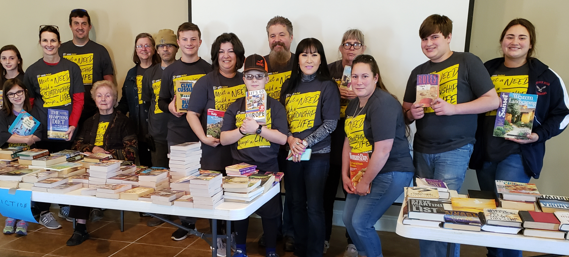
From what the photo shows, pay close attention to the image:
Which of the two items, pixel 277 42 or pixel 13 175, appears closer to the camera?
pixel 13 175

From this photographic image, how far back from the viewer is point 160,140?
11.0 ft

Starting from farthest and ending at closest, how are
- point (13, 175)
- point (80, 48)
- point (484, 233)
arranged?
point (80, 48) > point (13, 175) > point (484, 233)

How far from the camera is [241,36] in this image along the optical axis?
3.59m

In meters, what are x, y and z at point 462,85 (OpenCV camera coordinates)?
(1.05, -0.26, 2.28)

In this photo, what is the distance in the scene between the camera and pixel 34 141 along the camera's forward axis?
334cm

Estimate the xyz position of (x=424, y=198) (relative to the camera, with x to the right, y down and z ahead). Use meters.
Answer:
(0.62, 0.31, 1.73)

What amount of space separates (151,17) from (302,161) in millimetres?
2470

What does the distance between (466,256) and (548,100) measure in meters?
1.30

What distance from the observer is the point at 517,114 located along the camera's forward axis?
2.30 meters

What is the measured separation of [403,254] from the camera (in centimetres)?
301

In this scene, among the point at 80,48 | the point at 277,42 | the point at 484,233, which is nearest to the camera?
the point at 484,233

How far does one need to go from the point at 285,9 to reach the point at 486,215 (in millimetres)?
2474

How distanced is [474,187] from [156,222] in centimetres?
286

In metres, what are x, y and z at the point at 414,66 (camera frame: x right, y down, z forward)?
(1.08, -0.51, 3.21)

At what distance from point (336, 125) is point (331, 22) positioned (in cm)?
118

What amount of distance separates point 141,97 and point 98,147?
59 centimetres

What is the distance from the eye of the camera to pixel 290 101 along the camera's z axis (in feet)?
8.56

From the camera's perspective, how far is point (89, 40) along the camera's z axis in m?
4.02

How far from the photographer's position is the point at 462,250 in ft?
9.96

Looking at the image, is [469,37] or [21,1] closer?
[469,37]

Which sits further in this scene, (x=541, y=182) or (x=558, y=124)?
(x=541, y=182)

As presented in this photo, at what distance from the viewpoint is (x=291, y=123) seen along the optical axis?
2.62 m
